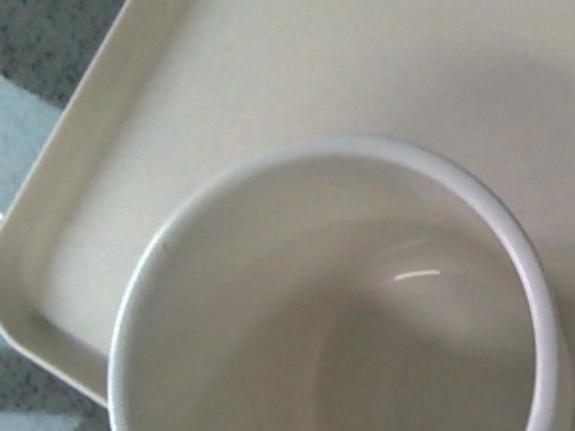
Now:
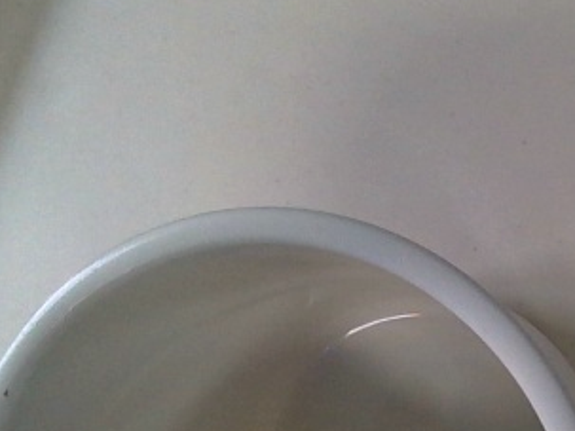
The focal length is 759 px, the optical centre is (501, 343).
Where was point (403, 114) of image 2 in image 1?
[437, 128]
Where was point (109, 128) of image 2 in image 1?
[210, 129]
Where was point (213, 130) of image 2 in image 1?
[291, 133]
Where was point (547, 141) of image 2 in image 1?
[545, 151]
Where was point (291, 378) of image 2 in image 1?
[334, 319]
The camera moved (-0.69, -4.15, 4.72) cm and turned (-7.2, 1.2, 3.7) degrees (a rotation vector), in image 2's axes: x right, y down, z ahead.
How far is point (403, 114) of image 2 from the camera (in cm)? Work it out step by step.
In image 1: (437, 128)
Lens distortion: small
Corrected for the turn = (437, 128) rotated by (7.2, -1.2, -3.7) degrees = (400, 25)
Disparity in y = 25 - 114 = -89 px
Pixels from centre = 25 - 343 = -318 px
Depth = (focal length × move down - pixels from centre × move ahead) / disparity = (759 × (-4.15) - (-318) × 4.72) / (-89) = (-3149.85 - (-1500.96)) / (-89) = -1648.89 / (-89) = 18.5 cm
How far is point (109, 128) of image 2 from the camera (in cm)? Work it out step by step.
In image 1: (210, 129)
Lens distortion: small
Corrected for the turn = (210, 129) rotated by (7.2, -1.2, -3.7) degrees = (161, 41)
Disparity in y = 41 - 128 = -87 px
Pixels from centre = 41 - 343 = -302 px
Depth = (focal length × move down - pixels from centre × move ahead) / disparity = (759 × (-4.15) - (-302) × 4.72) / (-87) = (-3149.85 - (-1425.44)) / (-87) = -1724.41 / (-87) = 19.8 cm
